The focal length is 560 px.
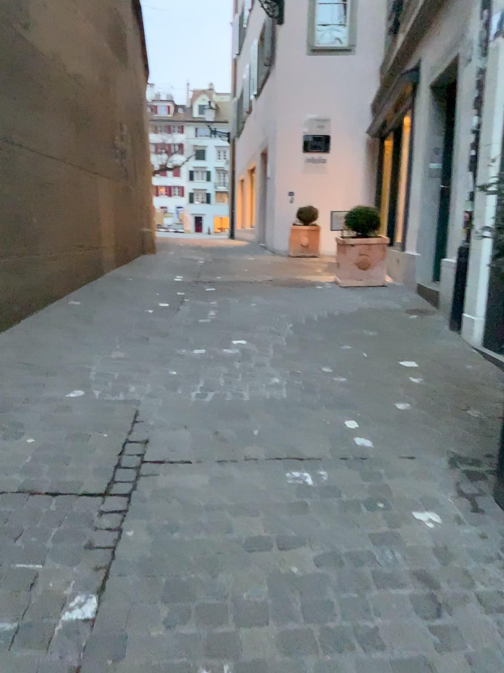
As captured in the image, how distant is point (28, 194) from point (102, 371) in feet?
6.66

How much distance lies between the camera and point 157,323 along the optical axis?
15.7ft

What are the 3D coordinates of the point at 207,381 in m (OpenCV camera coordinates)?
(-0.27, 0.32, 3.43)

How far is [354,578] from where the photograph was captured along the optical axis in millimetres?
1735

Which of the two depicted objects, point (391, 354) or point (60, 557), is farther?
point (391, 354)

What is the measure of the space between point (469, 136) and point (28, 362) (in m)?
3.46

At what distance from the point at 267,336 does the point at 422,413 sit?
1662 mm

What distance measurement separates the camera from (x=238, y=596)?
1.67 m

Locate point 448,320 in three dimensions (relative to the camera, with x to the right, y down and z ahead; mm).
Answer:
(1576, -66, 4453)

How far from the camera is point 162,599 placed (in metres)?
1.67

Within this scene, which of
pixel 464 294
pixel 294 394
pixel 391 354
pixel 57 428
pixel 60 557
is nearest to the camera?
pixel 60 557

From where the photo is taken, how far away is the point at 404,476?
2.34 m

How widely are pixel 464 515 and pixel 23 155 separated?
14.0 ft

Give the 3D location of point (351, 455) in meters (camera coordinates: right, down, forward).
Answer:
(0.45, 0.57, 2.52)

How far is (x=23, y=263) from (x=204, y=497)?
317 centimetres

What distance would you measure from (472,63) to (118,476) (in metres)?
3.68

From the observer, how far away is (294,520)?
203 centimetres

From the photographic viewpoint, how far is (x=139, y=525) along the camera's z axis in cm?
201

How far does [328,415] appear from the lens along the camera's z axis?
2949mm

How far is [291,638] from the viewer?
1528mm

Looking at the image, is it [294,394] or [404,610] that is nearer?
[404,610]

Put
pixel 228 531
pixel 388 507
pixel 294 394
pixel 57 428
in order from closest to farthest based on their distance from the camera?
1. pixel 228 531
2. pixel 388 507
3. pixel 57 428
4. pixel 294 394

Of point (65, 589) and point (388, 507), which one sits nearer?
point (65, 589)
